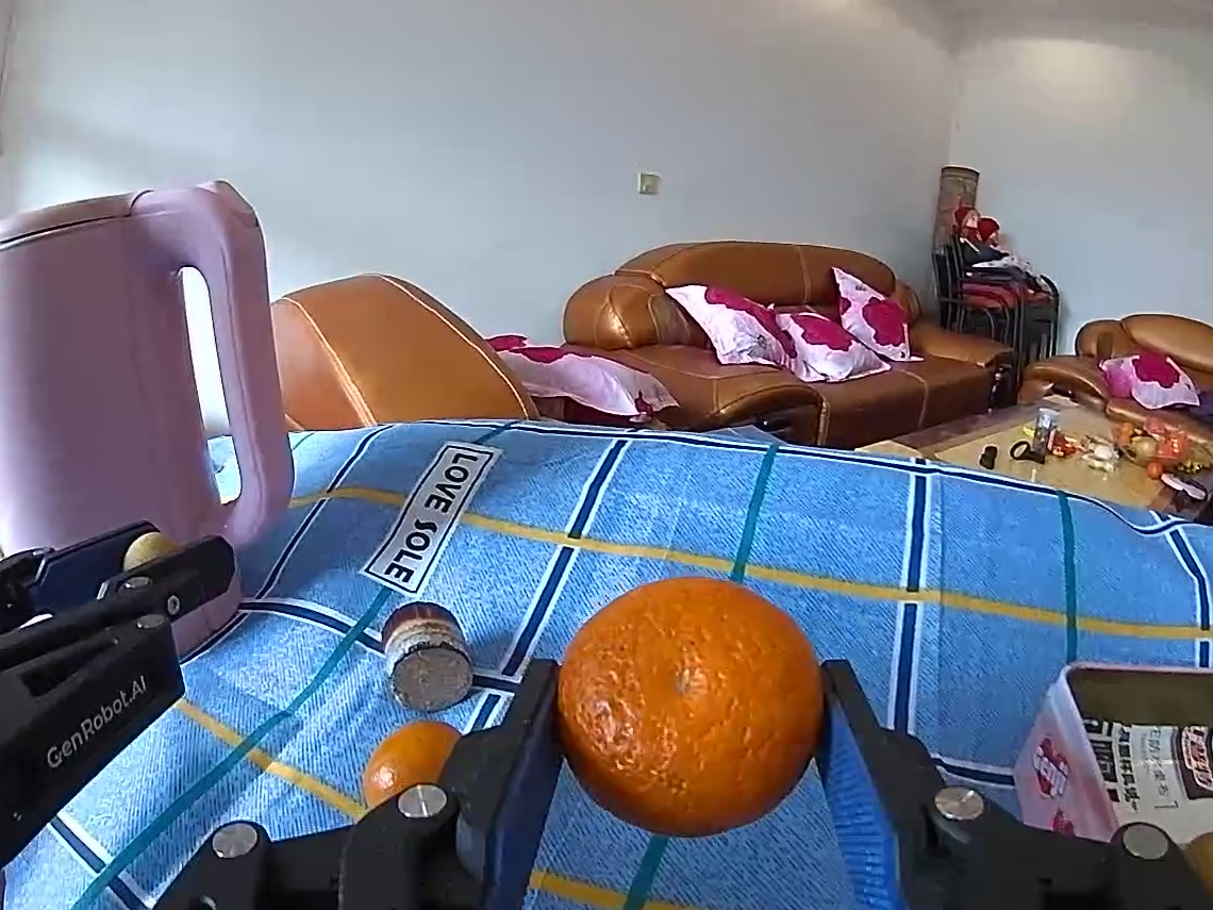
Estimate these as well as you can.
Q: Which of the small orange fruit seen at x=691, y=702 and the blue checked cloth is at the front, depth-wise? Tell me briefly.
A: The small orange fruit.
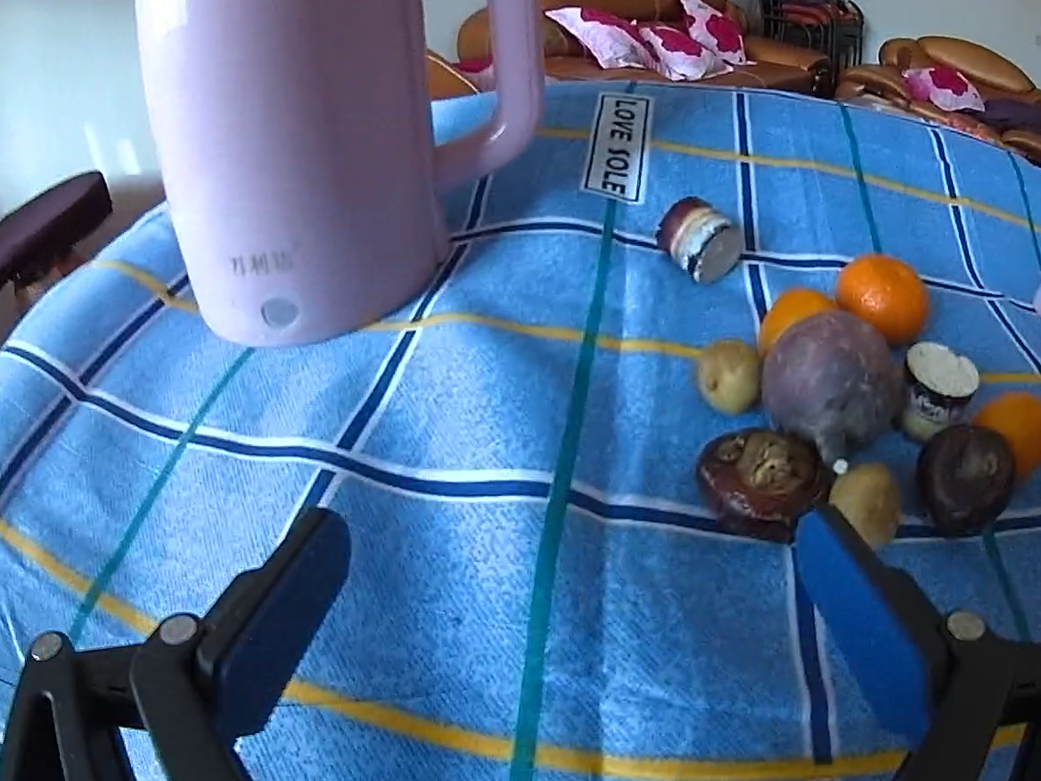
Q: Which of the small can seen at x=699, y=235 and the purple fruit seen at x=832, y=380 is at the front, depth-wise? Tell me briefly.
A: The purple fruit.
